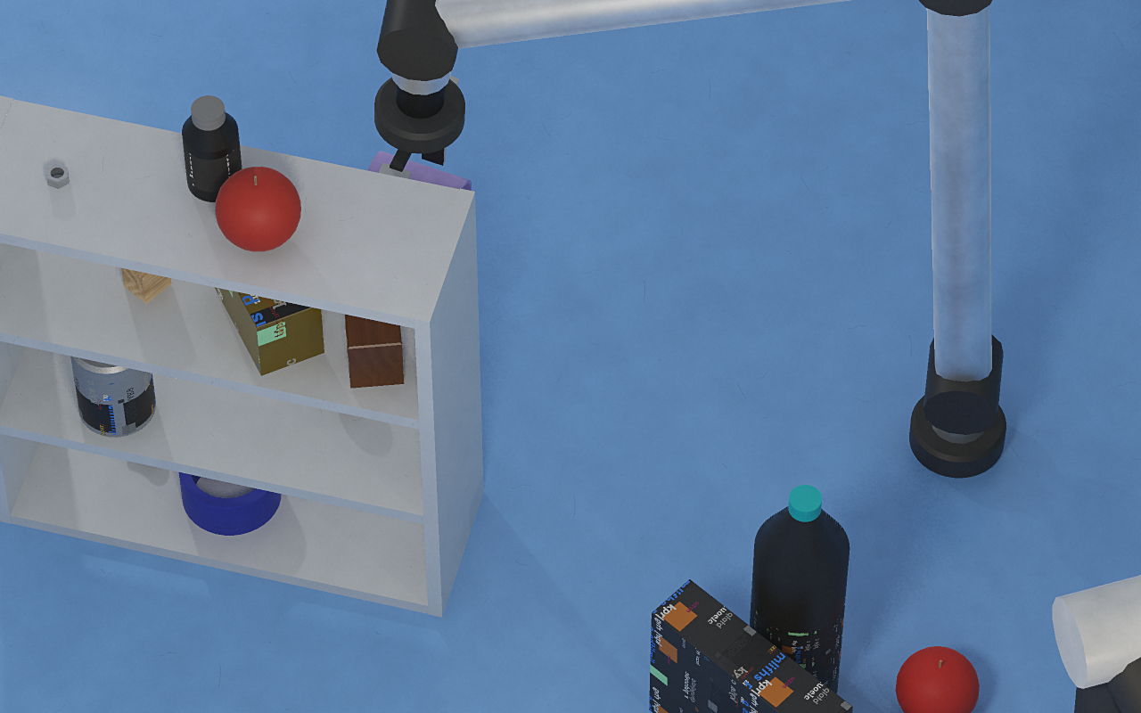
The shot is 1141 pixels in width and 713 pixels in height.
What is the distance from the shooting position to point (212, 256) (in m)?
4.018

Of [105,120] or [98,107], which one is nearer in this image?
[105,120]

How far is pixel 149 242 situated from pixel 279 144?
69.6 centimetres

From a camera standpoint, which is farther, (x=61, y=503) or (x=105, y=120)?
(x=61, y=503)

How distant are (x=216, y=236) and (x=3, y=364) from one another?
13.73 inches

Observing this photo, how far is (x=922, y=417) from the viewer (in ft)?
14.610

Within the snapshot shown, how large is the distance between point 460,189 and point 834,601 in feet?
1.692

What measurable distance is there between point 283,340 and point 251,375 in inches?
2.06

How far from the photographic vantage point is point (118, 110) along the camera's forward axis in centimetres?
473.6

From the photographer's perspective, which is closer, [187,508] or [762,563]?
[762,563]

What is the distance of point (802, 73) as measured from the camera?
476.6 cm

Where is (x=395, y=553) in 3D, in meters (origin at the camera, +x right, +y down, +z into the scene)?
(-0.171, 0.192, 4.382)

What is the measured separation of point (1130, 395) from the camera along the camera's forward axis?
14.805ft

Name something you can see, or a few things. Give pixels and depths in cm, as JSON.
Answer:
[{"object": "nut", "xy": [57, 171], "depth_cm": 407.1}]

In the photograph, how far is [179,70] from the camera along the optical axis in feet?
15.647

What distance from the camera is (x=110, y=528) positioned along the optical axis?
14.435 ft

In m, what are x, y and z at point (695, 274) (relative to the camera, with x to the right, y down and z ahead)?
(0.129, -0.085, 4.605)

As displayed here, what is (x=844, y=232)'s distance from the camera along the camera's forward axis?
182.59 inches
